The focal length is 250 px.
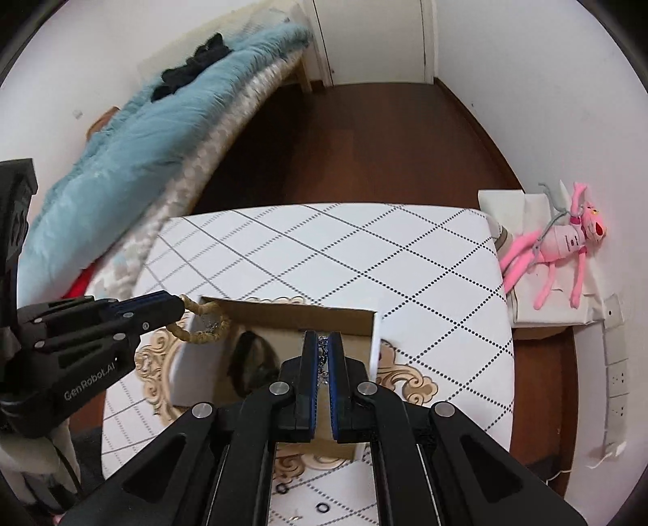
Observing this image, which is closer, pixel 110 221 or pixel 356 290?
pixel 356 290

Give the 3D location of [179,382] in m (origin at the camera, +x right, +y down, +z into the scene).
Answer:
(-0.136, 0.102, 0.193)

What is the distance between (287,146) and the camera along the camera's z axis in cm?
123.8

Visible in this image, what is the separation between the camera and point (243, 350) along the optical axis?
25.3 cm

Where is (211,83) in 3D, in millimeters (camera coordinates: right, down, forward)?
(-364, -629, 576)

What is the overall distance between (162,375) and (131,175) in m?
0.390

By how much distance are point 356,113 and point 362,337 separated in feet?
5.043

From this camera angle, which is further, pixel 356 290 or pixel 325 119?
pixel 325 119

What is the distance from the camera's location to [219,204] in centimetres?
110.4

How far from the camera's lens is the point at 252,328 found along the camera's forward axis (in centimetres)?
26.6

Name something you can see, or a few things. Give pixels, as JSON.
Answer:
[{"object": "silver chain", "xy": [323, 354]}, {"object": "pink plush toy", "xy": [563, 242]}]

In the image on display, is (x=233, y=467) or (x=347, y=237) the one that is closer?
(x=233, y=467)

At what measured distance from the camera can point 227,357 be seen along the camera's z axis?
9.96 inches

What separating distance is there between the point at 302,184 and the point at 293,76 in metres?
1.338

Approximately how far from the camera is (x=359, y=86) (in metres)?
1.572

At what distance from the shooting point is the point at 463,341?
0.227m

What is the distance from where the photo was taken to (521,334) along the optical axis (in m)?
0.478
